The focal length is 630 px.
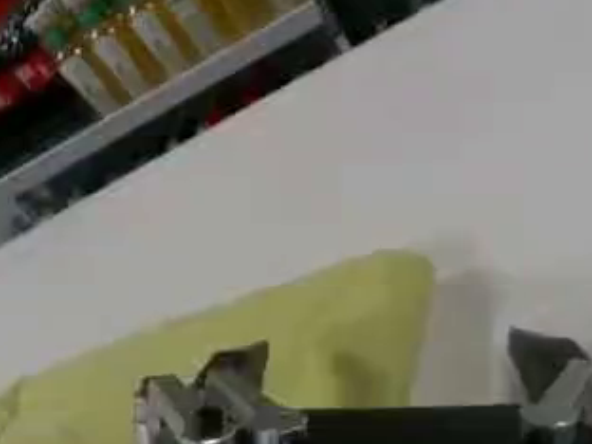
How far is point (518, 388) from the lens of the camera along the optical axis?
208mm

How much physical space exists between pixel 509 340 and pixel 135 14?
38.05 inches

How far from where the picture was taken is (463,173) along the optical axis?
32.0cm

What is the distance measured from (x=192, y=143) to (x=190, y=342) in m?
0.279

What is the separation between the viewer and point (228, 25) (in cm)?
105.2

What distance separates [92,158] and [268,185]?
102.4 cm

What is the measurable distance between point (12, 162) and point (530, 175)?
3.618 feet

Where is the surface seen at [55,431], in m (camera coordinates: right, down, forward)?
(-0.116, 0.103, 0.326)

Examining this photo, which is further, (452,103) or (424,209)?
(452,103)

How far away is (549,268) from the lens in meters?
0.240

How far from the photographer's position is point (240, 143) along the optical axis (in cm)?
51.8

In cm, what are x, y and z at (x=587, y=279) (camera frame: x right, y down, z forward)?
(11.0, 2.2, 22.5)

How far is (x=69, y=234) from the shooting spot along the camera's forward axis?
56.2 cm

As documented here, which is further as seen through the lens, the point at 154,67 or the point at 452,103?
the point at 154,67

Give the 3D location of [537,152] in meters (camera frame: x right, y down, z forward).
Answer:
(0.120, -0.034, 0.298)

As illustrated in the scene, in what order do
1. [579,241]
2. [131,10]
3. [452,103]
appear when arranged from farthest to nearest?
[131,10], [452,103], [579,241]

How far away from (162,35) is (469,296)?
918 millimetres

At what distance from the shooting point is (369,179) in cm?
36.5

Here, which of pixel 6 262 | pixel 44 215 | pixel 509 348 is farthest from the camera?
pixel 44 215

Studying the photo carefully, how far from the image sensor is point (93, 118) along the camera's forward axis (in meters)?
1.156

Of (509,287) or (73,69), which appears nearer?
(509,287)

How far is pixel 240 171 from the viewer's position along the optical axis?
1.561 feet

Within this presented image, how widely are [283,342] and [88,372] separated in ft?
0.434
